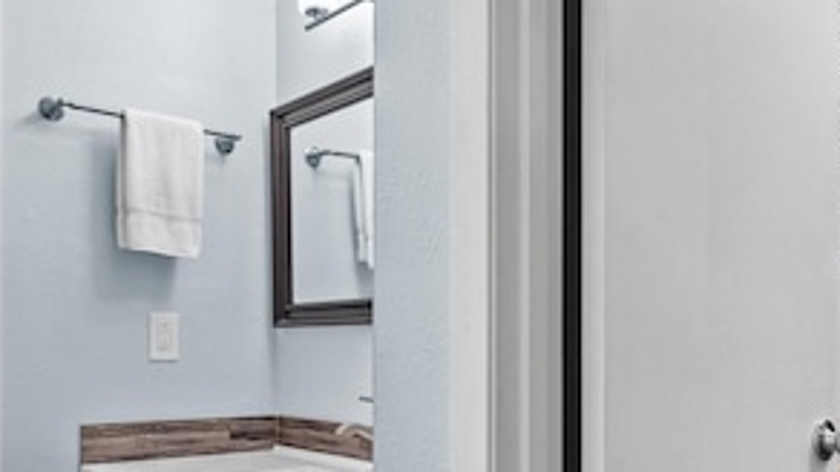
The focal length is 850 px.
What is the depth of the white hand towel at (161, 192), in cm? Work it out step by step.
Edge pixels: (163, 114), (157, 255)
True span ≈ 36.3 cm
Span in the image = √((163 − 157)² + (255 − 114)²) = 141 px
Distance from the camera = focal length × true span / span in the image = 850 × 36.3 / 141 = 218.8 cm
